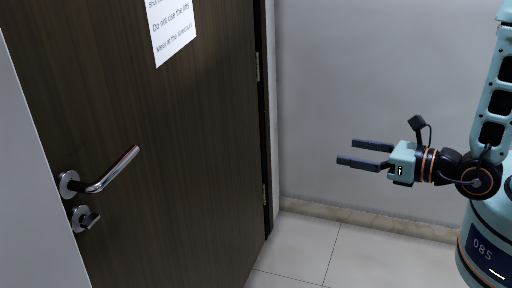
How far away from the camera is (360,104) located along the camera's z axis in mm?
1869

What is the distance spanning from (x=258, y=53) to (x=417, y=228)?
3.513ft

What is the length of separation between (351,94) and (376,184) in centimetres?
43.9

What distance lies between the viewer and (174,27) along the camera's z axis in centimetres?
109.0

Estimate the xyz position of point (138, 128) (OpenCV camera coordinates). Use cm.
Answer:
(-25.1, -3.3, 101.1)

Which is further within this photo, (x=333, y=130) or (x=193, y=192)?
(x=333, y=130)

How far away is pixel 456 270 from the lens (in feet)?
6.395

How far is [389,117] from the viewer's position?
185.6cm

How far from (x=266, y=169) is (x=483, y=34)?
3.083 ft

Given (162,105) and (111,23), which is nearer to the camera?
(111,23)

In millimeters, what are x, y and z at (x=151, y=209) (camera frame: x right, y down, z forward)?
(-246, 154, 1116)

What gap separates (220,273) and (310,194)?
28.12 inches

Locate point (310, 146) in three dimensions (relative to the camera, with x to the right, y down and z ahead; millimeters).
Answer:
(237, 11, 2058)

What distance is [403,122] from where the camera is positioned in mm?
1847

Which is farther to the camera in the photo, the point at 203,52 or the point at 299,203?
the point at 299,203

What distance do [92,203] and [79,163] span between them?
94 mm

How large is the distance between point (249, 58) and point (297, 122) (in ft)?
1.668

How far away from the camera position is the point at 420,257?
201.7 centimetres

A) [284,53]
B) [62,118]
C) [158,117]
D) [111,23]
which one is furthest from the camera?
[284,53]

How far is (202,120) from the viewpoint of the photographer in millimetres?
1310

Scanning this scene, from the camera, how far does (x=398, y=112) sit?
183.2 cm

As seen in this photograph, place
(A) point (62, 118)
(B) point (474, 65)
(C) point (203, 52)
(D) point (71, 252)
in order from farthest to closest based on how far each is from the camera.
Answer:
(B) point (474, 65) > (C) point (203, 52) > (A) point (62, 118) > (D) point (71, 252)

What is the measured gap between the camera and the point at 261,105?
1.781 metres
